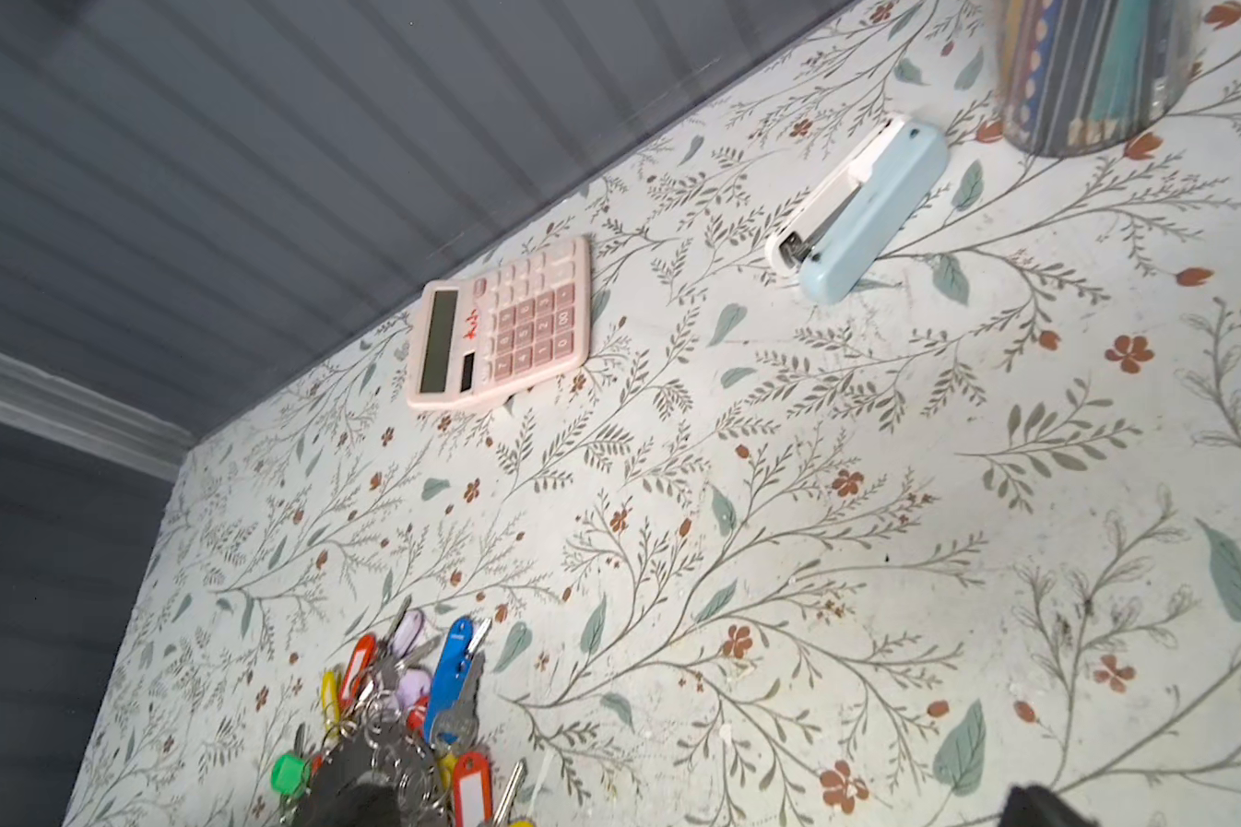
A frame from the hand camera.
1. Looking from the camera, where would a wedge on the stapler stop it from drifting sideways into the calculator, left or right?
Options: right | left
left
2. If a tool must reach the calculator from the side facing the stapler, is that right or left, from the camera's view?
Options: right | left
right
